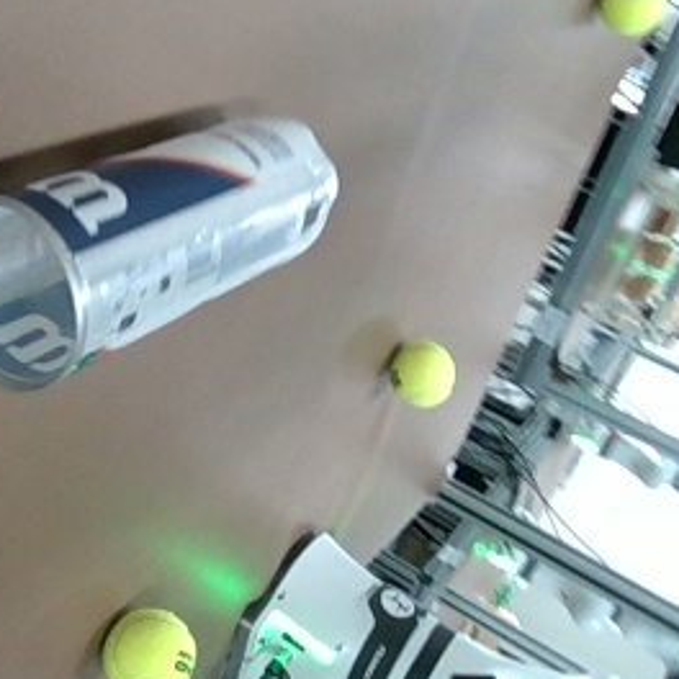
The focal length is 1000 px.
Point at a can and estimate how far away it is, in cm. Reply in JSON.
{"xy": [57, 271], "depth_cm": 36.1}
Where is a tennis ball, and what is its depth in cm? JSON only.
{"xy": [147, 651], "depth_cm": 70.2}
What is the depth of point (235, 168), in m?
0.44
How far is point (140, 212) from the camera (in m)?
0.39
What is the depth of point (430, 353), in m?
1.03
